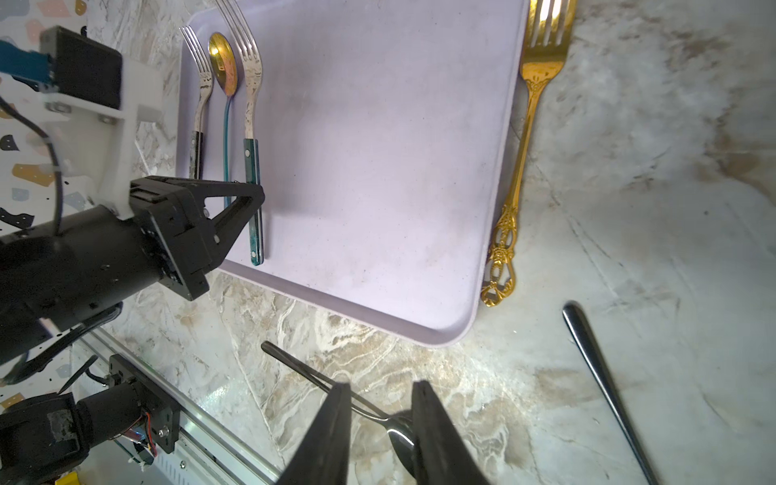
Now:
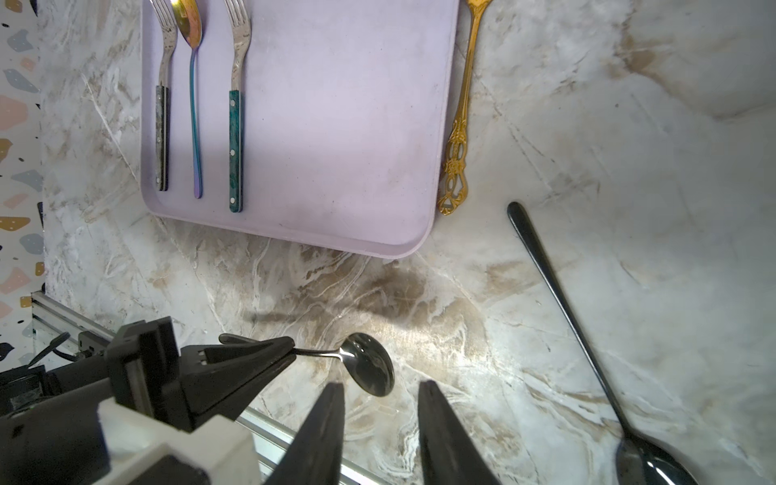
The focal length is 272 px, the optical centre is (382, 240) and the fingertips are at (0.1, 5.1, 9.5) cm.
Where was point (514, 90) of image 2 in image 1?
[575, 179]
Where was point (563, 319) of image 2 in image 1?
[626, 446]
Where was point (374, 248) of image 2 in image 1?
[406, 329]
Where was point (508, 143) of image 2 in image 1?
[566, 237]
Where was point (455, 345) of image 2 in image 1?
[494, 448]
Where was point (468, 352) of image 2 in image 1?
[508, 458]
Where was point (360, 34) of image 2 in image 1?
[402, 101]
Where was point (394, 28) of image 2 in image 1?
[439, 97]
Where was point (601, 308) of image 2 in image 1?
[676, 443]
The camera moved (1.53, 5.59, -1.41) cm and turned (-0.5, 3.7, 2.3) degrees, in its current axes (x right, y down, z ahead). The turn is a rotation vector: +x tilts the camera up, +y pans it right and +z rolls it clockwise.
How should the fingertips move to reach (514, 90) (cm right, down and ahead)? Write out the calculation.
Same point in image 1: (575, 179)
Lens distortion: small, but non-square pixels can throw off triangulation
Estimated depth: about 18.8 cm
Right of the camera: about 9.1 cm
Down from the camera: about -9.7 cm
Offset = (right, down, depth) - fingertips = (9.1, -9.7, 18.8) - (0.1, 5.1, 9.5) = (9.0, -14.8, 9.3) cm
Between the fingers? no
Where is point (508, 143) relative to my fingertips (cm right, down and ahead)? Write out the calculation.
Same point in image 1: (566, 237)
Lens distortion: small, but non-square pixels can throw off triangulation
Estimated depth: about 19.2 cm
Right of the camera: about 8.9 cm
Down from the camera: about -6.4 cm
Offset = (right, down, depth) - fingertips = (8.9, -6.4, 19.2) - (0.1, 5.1, 9.5) = (8.8, -11.5, 9.7) cm
Between the fingers? no
